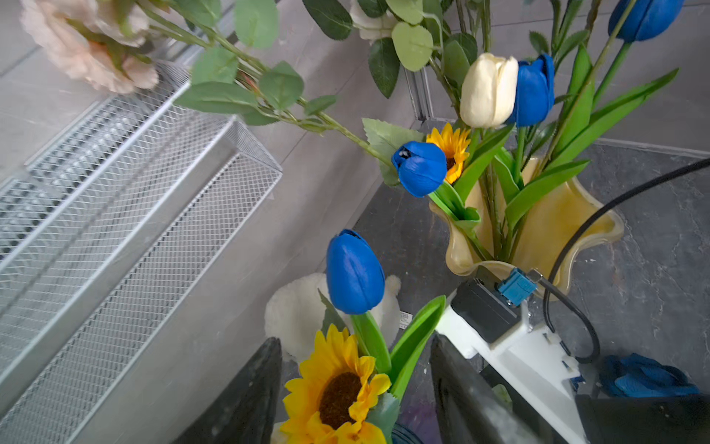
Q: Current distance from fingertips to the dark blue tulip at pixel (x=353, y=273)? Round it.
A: 4 centimeters away.
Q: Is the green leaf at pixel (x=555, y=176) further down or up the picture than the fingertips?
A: In the picture, the green leaf at pixel (x=555, y=176) appears further up.
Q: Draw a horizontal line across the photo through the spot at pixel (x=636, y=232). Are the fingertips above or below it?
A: The fingertips appear below the spot at pixel (x=636, y=232) in the photo.
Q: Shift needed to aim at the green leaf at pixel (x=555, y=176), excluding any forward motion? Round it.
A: 17 centimeters right and 2 centimeters up should do it.
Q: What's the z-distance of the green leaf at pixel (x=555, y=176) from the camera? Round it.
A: Its depth is about 20 centimeters.
